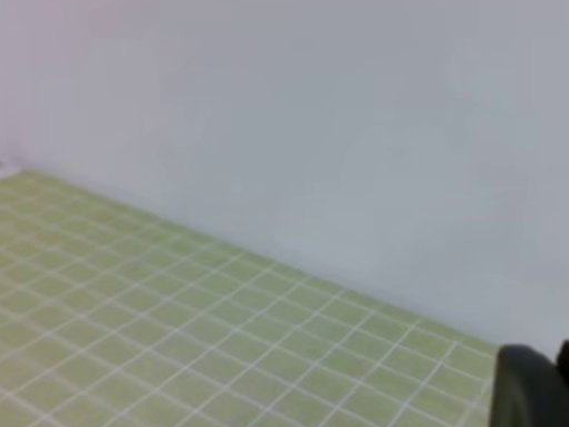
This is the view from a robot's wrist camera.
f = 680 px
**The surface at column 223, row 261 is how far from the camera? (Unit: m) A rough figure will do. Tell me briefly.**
The camera is 0.82 meters from the surface at column 223, row 261.

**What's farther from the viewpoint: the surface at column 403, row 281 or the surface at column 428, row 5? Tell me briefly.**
The surface at column 403, row 281 is farther.

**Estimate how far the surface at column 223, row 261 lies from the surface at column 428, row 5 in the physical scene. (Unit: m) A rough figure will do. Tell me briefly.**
That's roughly 0.38 meters.

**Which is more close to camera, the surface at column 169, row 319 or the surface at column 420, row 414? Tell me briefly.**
the surface at column 420, row 414

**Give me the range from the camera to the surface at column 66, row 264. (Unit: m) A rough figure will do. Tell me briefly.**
It's about 0.79 meters away.

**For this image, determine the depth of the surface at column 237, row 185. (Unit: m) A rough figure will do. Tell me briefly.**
I'd say 0.83 meters.

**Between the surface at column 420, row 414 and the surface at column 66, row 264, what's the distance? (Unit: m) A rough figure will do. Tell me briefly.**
Straight line: 0.44 meters.

